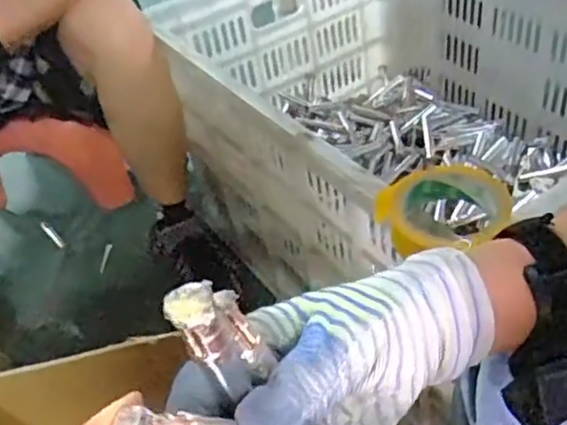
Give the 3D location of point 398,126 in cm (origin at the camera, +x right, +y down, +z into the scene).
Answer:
(19.1, -14.3, 106.4)

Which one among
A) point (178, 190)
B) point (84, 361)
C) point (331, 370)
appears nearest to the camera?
point (331, 370)

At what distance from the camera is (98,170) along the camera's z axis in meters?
1.258

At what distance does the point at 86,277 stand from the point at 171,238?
182mm

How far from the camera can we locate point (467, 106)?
106.4cm

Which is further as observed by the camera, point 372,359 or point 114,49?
point 114,49

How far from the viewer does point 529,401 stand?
1.058ft

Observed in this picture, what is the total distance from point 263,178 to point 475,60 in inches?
17.12

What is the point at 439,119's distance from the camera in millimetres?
1051

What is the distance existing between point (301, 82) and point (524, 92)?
1.267 feet

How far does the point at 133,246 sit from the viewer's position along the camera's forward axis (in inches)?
44.79

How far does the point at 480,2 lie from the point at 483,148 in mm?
222

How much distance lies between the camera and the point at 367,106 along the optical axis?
1139mm

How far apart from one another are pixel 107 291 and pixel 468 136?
2.108ft

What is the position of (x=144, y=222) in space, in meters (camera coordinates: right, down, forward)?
(-0.241, 0.017, 1.152)

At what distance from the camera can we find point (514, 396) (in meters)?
0.326

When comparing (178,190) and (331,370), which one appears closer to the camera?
(331,370)

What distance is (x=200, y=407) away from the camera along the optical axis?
0.789ft

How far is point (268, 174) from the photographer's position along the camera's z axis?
2.721 ft

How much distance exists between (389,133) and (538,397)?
29.74 inches

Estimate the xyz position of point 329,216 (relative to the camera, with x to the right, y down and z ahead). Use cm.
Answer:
(5.4, 0.5, 73.8)

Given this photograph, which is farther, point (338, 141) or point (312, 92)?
point (312, 92)

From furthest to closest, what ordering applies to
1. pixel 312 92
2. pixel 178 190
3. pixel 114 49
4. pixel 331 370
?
1. pixel 312 92
2. pixel 178 190
3. pixel 114 49
4. pixel 331 370
